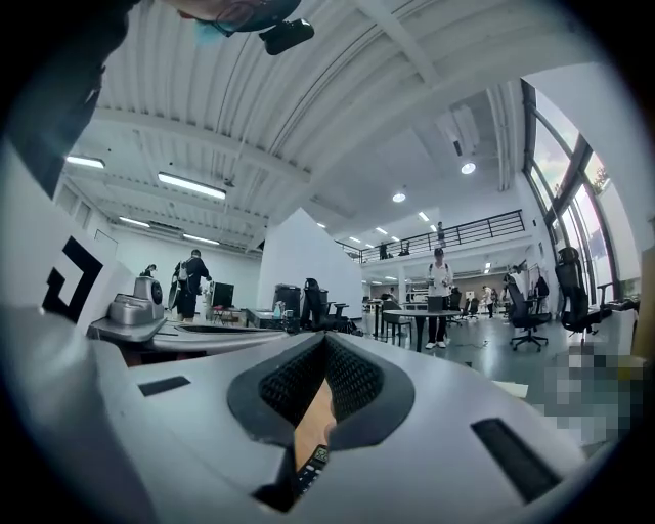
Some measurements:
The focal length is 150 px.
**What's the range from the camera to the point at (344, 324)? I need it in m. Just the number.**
2.35

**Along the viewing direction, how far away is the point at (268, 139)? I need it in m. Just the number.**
1.52

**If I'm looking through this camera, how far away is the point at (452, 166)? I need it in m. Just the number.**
3.85

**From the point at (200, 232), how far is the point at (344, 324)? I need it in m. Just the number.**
4.72

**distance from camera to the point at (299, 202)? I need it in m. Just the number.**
2.45

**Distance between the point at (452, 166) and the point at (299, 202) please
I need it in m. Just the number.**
5.29

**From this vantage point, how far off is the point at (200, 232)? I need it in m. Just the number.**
3.83

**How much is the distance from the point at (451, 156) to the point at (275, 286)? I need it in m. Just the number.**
6.29

